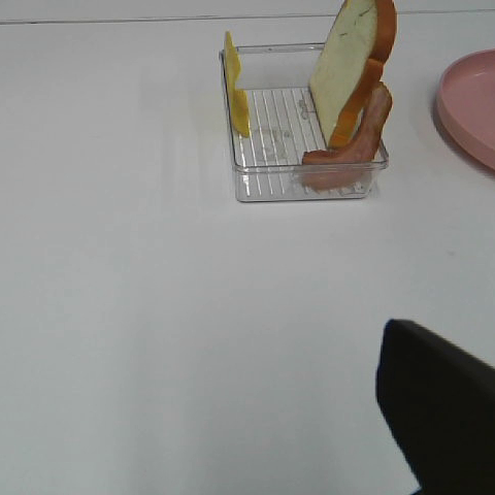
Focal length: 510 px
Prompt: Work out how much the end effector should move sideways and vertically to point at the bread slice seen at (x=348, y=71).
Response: I'd say 6.5 inches right and 1.4 inches up.

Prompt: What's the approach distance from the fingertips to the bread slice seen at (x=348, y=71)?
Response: 15.6 inches or so.

